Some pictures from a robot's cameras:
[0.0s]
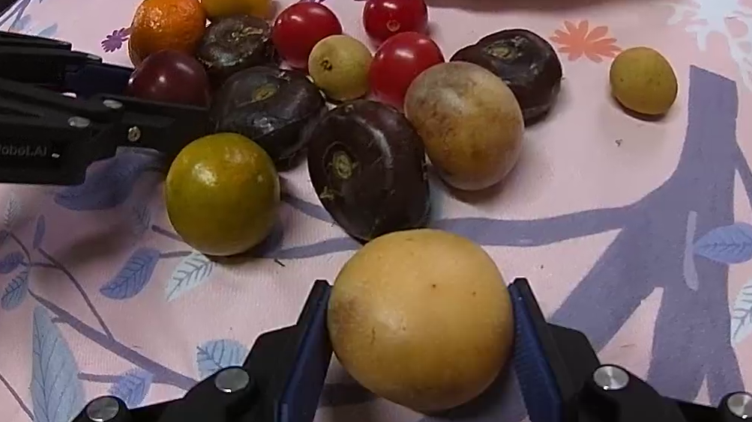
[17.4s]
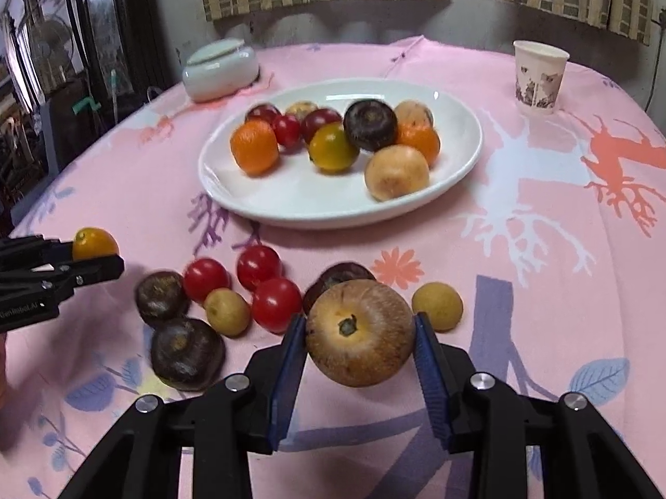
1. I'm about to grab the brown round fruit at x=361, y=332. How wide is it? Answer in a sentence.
The width of the brown round fruit at x=361, y=332 is 0.036 meters.
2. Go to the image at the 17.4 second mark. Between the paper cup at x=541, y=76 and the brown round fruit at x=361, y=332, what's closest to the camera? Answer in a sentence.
In the depth comparison of the paper cup at x=541, y=76 and the brown round fruit at x=361, y=332, the closer one is the brown round fruit.
